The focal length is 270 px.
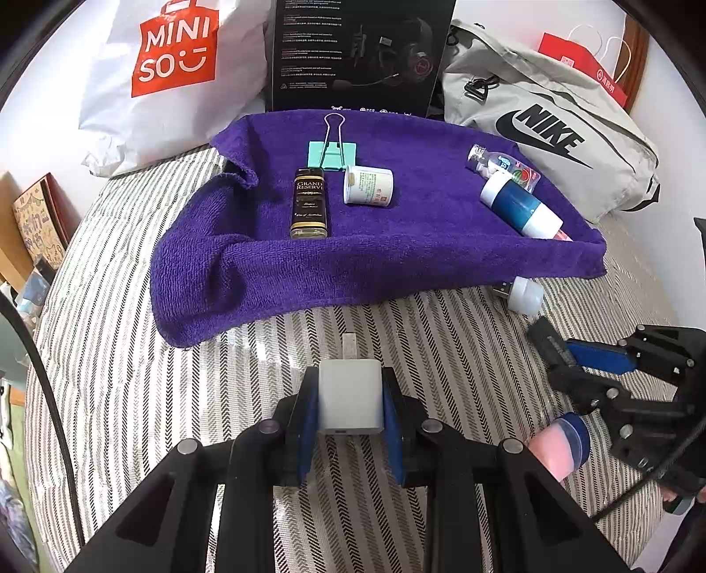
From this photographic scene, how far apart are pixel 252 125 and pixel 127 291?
19.2cm

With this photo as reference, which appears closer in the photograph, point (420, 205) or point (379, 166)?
point (420, 205)

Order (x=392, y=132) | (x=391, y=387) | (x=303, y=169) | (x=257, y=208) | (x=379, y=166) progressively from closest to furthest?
(x=391, y=387) → (x=257, y=208) → (x=303, y=169) → (x=379, y=166) → (x=392, y=132)

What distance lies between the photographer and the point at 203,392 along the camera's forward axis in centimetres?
11.5

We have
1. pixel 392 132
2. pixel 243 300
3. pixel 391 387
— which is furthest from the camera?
pixel 392 132

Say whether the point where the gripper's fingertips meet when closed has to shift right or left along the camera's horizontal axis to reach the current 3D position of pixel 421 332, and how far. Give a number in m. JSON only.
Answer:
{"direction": "right", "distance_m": 0.040}

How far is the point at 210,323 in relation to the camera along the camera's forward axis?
125 mm

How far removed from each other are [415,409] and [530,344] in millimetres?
113

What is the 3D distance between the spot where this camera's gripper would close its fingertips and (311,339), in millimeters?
27

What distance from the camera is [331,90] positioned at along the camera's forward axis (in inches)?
9.97

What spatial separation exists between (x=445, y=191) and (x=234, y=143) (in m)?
0.18

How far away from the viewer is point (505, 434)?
0.12m

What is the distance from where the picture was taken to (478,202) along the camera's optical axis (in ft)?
0.71

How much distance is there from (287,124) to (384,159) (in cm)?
10.6

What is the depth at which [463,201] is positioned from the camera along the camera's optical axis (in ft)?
0.70

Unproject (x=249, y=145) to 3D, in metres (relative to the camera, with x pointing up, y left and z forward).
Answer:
(0.133, 0.083, 0.186)

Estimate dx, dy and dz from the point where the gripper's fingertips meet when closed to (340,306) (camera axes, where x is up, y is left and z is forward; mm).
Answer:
(35, 4, 19)

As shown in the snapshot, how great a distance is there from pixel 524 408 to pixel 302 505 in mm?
129

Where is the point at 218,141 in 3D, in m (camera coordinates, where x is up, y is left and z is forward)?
(0.149, 0.118, 0.192)

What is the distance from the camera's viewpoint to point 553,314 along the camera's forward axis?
0.535ft

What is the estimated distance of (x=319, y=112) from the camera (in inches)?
8.93

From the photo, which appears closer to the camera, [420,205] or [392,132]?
[420,205]

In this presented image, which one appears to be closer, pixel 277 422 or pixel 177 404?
pixel 277 422

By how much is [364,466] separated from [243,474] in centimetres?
6.5

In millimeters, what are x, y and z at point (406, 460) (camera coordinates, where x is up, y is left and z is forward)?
(-45, -16, 68)

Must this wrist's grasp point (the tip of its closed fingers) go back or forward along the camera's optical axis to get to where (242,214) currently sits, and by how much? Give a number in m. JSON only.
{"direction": "forward", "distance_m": 0.021}

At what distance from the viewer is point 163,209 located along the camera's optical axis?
0.18m
